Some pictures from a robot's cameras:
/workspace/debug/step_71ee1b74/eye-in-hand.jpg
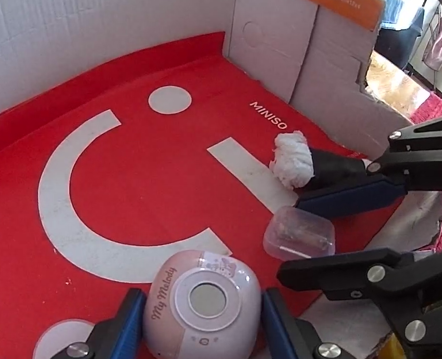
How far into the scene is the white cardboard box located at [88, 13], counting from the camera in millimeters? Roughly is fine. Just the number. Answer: 161
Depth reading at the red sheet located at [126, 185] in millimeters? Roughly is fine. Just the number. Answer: 166
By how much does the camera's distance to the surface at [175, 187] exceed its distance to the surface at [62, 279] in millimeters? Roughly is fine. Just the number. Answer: 45
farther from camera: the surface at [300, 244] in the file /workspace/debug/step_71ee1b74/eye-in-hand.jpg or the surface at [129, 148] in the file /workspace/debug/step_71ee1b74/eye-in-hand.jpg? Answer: surface at [129, 148] in the file /workspace/debug/step_71ee1b74/eye-in-hand.jpg
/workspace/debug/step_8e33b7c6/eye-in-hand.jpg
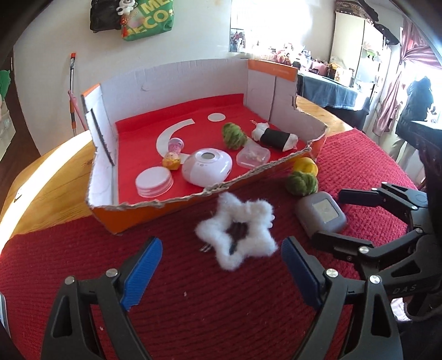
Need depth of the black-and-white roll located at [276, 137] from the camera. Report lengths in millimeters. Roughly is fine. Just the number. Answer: 208
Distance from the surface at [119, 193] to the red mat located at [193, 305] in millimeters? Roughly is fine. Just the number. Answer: 143
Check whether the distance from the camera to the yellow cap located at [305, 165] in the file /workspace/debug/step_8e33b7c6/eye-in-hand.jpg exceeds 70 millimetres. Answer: Yes
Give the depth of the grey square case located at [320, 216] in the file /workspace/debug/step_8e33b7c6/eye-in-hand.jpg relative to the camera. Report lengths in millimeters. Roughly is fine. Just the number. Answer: 137
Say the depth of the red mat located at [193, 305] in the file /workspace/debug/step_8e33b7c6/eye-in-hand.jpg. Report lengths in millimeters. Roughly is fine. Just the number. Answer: 106
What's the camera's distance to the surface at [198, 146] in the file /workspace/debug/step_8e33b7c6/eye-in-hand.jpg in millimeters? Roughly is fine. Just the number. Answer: 229
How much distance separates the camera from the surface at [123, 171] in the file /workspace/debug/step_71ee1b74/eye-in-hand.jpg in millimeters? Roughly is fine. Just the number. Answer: 172
